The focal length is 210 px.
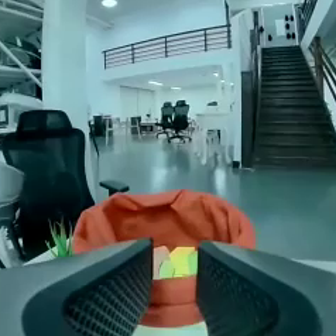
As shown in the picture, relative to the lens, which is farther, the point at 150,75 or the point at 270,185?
the point at 150,75

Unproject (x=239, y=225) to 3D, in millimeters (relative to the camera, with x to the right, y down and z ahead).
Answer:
(74, 61, 217)

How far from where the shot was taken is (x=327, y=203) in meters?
1.587

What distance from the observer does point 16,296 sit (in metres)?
0.056

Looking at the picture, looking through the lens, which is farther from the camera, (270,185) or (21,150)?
(270,185)

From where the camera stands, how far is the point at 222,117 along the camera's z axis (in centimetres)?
281.9

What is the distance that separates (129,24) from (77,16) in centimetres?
563.3

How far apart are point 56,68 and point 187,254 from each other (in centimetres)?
147.3

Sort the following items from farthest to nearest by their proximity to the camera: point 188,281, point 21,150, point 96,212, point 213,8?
point 213,8 > point 21,150 > point 96,212 > point 188,281

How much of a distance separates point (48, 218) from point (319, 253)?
1.627m

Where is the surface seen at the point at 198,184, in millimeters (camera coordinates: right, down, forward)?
(334, 183, 2359)

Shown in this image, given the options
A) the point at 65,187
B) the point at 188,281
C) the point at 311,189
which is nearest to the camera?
the point at 188,281

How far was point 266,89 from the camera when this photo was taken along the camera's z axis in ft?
11.577

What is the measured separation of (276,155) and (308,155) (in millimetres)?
433

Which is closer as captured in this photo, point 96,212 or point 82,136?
point 96,212

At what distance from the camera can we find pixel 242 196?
1952 mm

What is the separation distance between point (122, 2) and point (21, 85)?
5.579 metres

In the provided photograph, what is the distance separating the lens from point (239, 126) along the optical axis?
2571 millimetres

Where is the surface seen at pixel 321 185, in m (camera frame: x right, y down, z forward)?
(1.572, 0.222, 1.924)

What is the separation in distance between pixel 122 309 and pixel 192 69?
593.7 centimetres

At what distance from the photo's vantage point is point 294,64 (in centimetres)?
380.7

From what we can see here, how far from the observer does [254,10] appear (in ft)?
15.468

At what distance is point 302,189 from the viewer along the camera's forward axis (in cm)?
191.6
